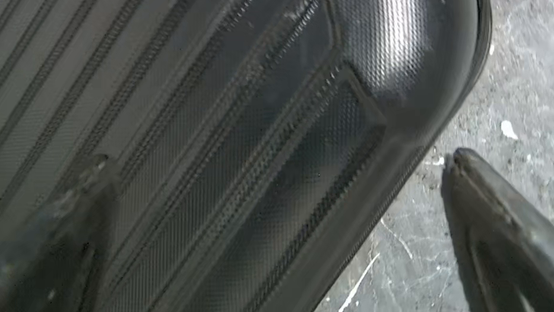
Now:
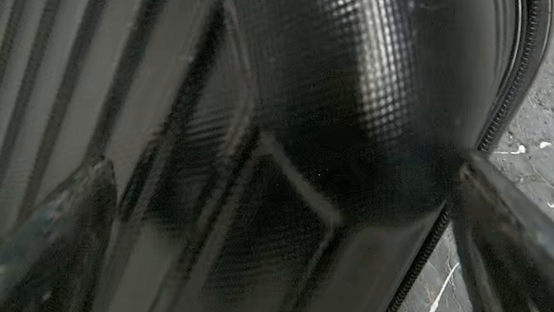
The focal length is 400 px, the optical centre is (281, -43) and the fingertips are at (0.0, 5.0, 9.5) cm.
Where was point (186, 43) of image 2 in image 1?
[289, 6]
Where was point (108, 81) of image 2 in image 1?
[212, 27]
